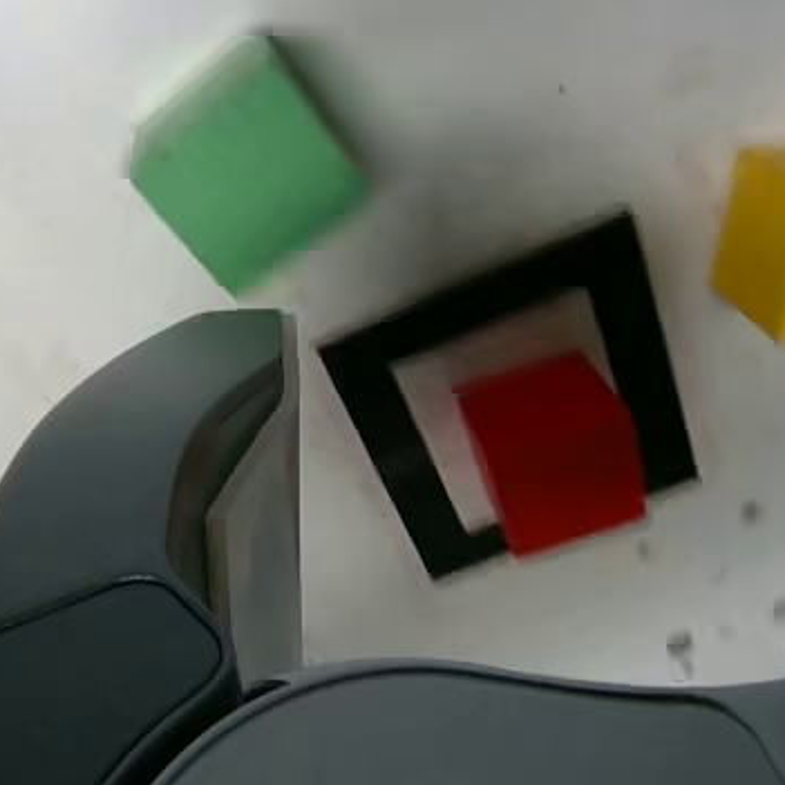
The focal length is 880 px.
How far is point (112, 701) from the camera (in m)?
0.067
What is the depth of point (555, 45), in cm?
21.5
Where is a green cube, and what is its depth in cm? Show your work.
Pixel: (240, 166)
Opposite edges: (172, 228), (317, 109)
Apparent size = √((317 − 172)² + (228 − 109)²) = 188 px
Real size ≈ 4.0 cm
Distance = focal length × real size / apparent size = 880 × 4.0 / 188 = 18.7 cm
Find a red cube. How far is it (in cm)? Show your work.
Pixel: (553, 434)
Opposite edges: (531, 365), (585, 535)
Apparent size = √((585 − 531)² + (535 − 365)²) = 178 px
Real size ≈ 5.2 cm
Distance = focal length × real size / apparent size = 880 × 5.2 / 178 = 25.7 cm
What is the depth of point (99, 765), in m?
0.063
